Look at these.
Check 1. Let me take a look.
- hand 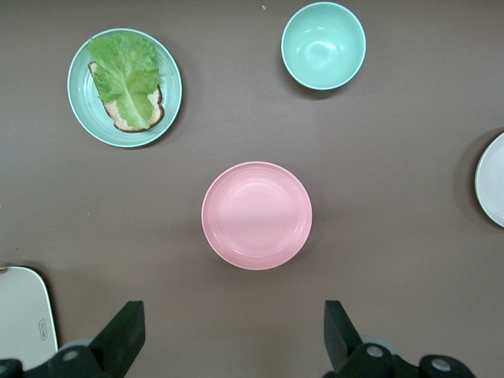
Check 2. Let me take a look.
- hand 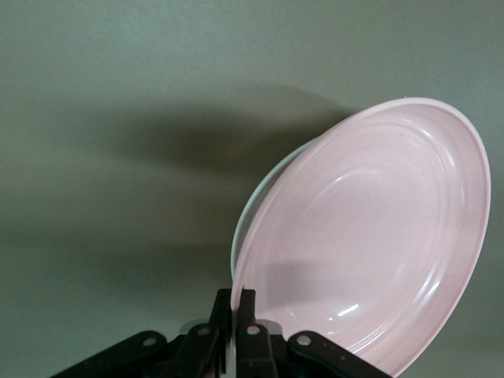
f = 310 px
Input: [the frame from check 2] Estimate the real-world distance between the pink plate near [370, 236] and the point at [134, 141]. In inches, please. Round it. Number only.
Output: 6
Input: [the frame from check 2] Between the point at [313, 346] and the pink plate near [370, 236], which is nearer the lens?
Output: point at [313, 346]
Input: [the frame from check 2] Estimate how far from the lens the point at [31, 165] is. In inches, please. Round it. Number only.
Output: 8
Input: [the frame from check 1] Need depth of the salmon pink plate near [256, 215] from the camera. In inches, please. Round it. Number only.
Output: 22
